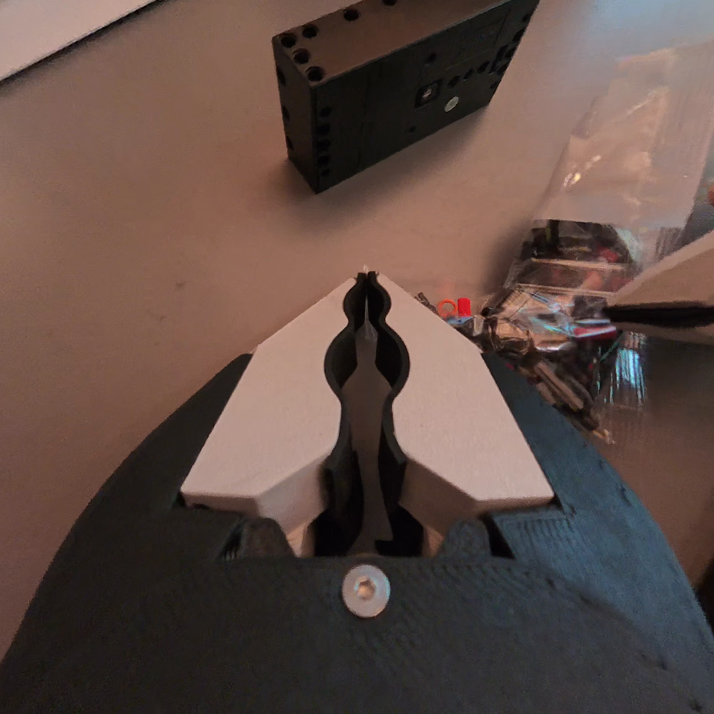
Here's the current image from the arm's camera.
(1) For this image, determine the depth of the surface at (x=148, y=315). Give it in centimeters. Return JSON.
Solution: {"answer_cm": 15.3}
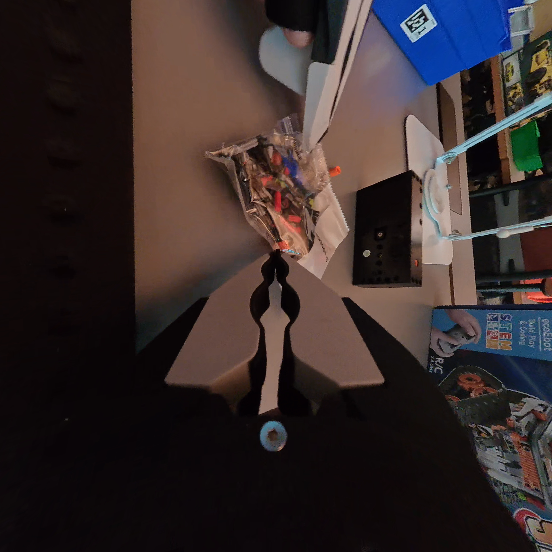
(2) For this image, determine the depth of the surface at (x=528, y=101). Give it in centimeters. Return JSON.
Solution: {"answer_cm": 128.9}
